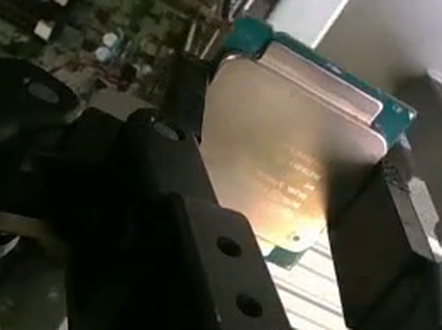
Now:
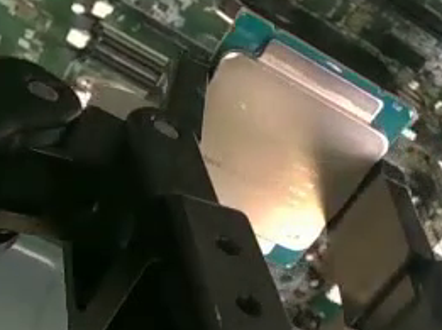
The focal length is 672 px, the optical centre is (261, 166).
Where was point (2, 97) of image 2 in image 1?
on the gripper
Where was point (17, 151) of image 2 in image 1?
on the gripper
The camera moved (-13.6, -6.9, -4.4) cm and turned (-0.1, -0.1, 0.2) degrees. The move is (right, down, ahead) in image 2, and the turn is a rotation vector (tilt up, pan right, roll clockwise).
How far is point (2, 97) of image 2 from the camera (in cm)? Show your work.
In image 1: it moves with the camera, so can't triangulate
Depth by eye ≈ 9.8 cm
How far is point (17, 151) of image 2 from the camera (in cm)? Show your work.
In image 1: it moves with the camera, so can't triangulate
Depth by eye ≈ 9.6 cm
